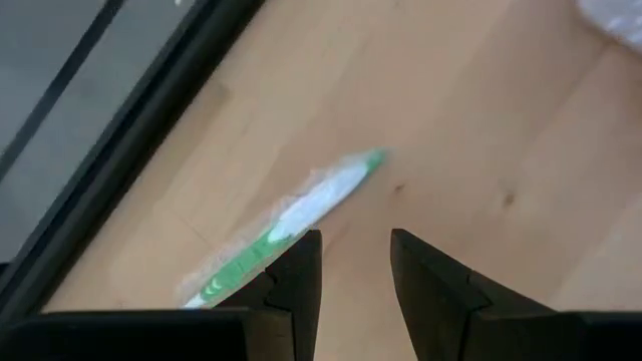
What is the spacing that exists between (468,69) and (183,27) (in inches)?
5.81

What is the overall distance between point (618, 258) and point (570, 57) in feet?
0.30

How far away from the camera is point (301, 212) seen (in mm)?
156

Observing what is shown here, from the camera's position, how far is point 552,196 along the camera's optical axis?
0.14 metres

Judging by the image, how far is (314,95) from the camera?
16.9cm

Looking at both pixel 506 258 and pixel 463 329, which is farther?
pixel 506 258

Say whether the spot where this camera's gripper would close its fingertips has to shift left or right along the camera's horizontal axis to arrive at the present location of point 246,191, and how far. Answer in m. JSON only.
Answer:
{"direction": "left", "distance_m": 0.050}

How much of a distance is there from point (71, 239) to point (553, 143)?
9.88 inches

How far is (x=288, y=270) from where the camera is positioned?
0.07 meters

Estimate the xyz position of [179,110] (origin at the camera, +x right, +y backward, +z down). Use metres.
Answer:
(-0.080, -0.179, -0.040)

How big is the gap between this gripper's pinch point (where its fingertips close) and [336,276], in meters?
0.05

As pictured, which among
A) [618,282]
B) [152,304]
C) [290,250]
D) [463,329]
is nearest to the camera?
[463,329]

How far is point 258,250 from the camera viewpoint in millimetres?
156

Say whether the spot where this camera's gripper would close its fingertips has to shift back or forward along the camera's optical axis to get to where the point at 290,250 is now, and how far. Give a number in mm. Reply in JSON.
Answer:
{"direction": "back", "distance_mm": 21}

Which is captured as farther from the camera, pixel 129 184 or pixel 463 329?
pixel 129 184

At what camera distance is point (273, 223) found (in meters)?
0.16

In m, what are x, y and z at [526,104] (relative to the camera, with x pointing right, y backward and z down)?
(0.094, -0.150, -0.037)

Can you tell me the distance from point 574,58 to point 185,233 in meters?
0.21

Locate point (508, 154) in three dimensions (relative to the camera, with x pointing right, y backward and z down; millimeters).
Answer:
(85, -150, -13)

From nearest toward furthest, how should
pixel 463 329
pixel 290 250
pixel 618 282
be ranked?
pixel 463 329, pixel 290 250, pixel 618 282

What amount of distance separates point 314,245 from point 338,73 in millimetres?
107

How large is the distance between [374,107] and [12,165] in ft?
5.12

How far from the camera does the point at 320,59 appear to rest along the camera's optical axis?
0.17 meters

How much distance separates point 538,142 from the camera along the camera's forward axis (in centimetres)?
14.8

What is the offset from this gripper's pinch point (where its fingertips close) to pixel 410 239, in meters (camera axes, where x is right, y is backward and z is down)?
(0.016, 0.013, -0.003)

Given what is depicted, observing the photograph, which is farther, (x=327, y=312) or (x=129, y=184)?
(x=129, y=184)

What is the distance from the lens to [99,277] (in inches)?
6.91
